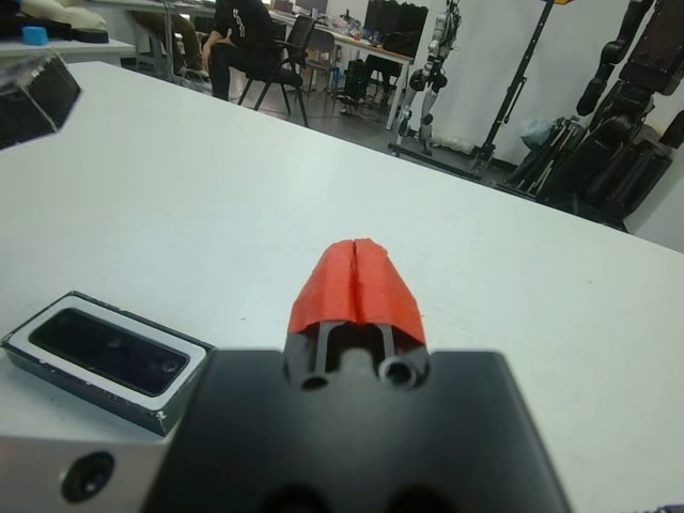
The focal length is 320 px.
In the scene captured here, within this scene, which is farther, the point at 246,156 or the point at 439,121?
the point at 439,121

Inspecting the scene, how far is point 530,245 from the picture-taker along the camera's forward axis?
0.449 metres

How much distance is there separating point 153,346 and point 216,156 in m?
0.354

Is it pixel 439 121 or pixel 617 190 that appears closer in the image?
pixel 617 190

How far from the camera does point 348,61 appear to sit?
162.51 inches

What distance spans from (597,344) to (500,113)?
10.303 feet

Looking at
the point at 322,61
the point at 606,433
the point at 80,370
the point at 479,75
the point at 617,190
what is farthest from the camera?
the point at 322,61

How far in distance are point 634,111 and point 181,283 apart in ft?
6.701

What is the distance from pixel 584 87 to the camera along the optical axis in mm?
2749

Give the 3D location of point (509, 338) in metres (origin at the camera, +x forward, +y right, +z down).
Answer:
(0.291, 0.143, 0.057)

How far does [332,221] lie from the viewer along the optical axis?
0.386 m

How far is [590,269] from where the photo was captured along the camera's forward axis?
0.428m

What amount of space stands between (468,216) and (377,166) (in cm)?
19.0

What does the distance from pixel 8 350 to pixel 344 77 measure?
4853 mm

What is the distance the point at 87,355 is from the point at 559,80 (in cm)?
373.0

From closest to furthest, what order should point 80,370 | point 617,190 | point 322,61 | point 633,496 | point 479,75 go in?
1. point 80,370
2. point 633,496
3. point 617,190
4. point 479,75
5. point 322,61

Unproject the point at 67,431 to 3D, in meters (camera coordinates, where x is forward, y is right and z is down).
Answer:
(0.162, -0.148, 0.081)

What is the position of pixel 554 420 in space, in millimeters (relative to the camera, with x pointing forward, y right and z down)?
(232, 148, 106)

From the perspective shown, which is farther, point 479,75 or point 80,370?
point 479,75

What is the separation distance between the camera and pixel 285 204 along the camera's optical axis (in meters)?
0.393

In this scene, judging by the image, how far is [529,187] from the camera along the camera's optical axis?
2.752 meters

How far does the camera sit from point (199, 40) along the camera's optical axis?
3.377m

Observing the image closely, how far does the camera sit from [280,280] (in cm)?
28.6
